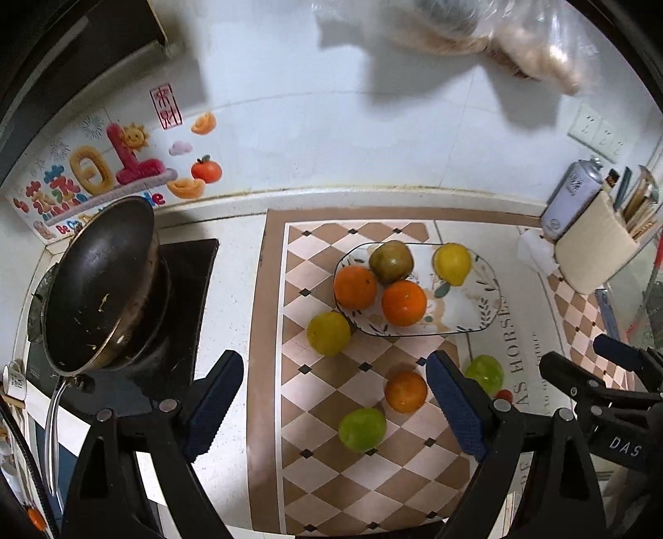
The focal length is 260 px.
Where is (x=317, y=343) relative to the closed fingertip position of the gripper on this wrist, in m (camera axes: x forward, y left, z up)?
(0.185, 0.020, -0.043)

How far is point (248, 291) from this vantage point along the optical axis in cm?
40.1

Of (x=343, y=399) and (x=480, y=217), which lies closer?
(x=343, y=399)

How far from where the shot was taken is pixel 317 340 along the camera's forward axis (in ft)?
1.034

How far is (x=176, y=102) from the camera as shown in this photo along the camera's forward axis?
0.262 meters

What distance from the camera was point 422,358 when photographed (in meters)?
0.343

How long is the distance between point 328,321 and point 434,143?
0.344 meters

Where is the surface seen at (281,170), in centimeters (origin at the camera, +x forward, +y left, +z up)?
(41.7, 9.3, 19.8)

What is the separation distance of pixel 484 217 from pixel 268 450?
1.947 feet

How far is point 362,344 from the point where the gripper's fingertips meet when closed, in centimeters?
23.6

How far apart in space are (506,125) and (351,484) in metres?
0.615

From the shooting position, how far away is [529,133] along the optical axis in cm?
31.1

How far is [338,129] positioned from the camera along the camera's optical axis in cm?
35.0

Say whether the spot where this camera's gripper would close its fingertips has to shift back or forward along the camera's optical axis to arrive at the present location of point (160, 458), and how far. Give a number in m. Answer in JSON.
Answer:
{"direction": "back", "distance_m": 0.085}

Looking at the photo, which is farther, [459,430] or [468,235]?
[468,235]

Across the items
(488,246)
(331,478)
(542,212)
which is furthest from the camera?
(542,212)

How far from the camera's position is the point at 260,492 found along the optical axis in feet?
0.808

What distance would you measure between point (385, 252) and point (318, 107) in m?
0.240

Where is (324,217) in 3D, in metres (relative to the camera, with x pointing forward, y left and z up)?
(0.475, 0.017, 0.121)

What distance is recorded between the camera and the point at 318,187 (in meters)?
0.457

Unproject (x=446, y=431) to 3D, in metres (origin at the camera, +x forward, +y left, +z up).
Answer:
(0.286, -0.159, -0.210)

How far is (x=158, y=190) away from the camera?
1.344 ft

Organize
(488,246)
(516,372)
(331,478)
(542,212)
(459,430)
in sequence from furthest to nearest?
(542,212) → (488,246) → (516,372) → (331,478) → (459,430)

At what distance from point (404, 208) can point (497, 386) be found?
1.207 ft

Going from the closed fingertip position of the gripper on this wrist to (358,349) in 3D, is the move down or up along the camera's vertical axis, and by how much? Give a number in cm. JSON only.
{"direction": "down", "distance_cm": 6.2}

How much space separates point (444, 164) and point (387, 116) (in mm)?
153

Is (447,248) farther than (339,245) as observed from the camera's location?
No
